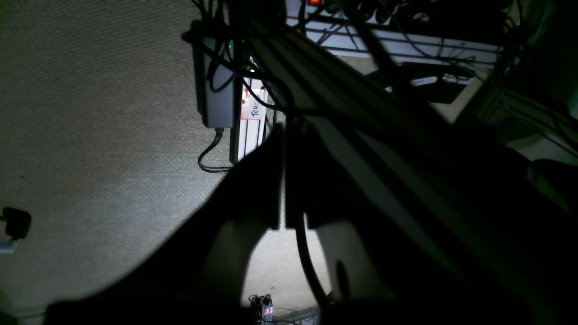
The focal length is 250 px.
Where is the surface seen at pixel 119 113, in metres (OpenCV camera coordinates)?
(-0.407, -0.122, 0.569)

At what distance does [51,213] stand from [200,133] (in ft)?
1.578

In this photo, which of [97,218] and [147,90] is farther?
[97,218]

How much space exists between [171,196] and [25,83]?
0.412 m

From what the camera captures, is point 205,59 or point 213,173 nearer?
point 205,59

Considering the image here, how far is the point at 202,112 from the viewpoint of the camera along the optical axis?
577 millimetres

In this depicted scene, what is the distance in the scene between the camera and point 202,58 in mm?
507

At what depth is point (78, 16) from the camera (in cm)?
45.0

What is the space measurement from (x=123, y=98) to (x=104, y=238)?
502 mm

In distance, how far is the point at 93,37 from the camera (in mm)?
473

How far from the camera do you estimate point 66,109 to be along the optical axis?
53.4 cm

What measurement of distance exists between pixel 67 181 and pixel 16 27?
1.207 ft

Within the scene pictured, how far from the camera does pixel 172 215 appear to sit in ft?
2.634

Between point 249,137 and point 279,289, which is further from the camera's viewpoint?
point 279,289

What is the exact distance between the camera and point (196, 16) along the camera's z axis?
49.9 centimetres

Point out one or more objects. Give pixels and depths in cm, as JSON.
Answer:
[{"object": "grey power brick", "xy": [216, 81], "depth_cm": 51.9}]

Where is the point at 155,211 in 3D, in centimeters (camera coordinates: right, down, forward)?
(-43.9, 14.5, 77.2)

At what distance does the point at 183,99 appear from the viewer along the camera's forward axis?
59.0 cm
